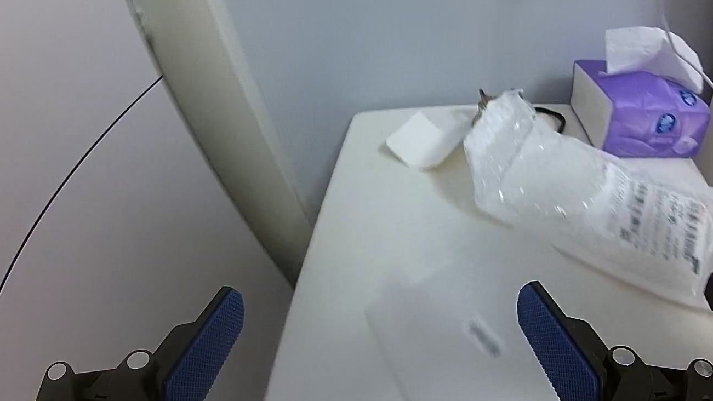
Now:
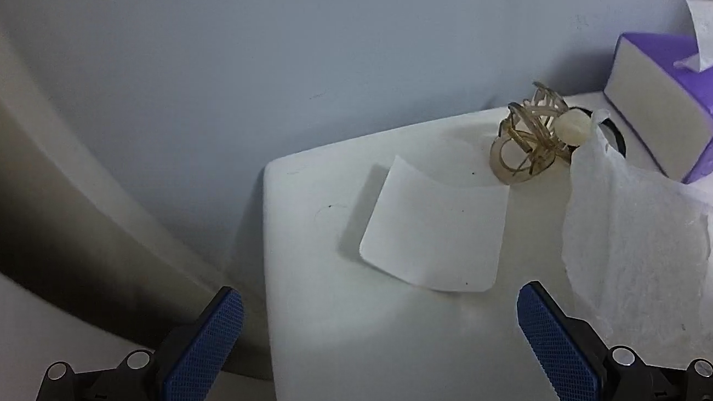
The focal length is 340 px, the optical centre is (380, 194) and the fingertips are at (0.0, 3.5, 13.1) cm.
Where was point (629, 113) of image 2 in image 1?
[579, 112]
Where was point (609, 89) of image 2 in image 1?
[572, 100]
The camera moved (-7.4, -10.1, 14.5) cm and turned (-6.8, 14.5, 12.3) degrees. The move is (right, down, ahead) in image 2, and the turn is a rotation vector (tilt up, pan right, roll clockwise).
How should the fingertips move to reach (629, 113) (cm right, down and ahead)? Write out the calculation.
Match in image 1: (579, 112)
Lens distortion: too large to triangulate
Depth ≈ 18.6 cm
Right of the camera ≈ 17.6 cm
Down from the camera ≈ -5.7 cm
Offset = (right, down, depth) − fingertips = (17.6, -5.7, 18.6) − (0.0, 3.5, 13.1) = (17.6, -9.2, 5.5) cm
Would closing now pinch that exact spot? no
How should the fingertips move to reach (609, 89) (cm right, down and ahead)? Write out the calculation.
Match in image 1: (572, 100)
Lens distortion: too large to triangulate
Depth ≈ 20.1 cm
Right of the camera ≈ 17.1 cm
Down from the camera ≈ -7.8 cm
Offset = (right, down, depth) − fingertips = (17.1, -7.8, 20.1) − (0.0, 3.5, 13.1) = (17.1, -11.3, 7.0) cm
Would closing now pinch that exact spot? no
